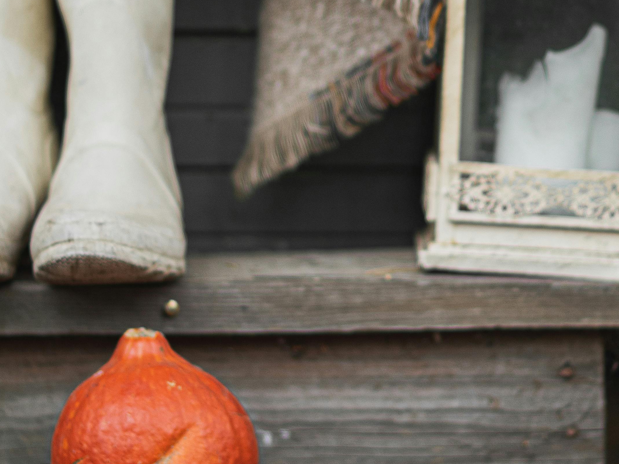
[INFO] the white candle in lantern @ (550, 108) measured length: 0.4 feet
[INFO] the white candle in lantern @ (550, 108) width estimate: 0.2 feet
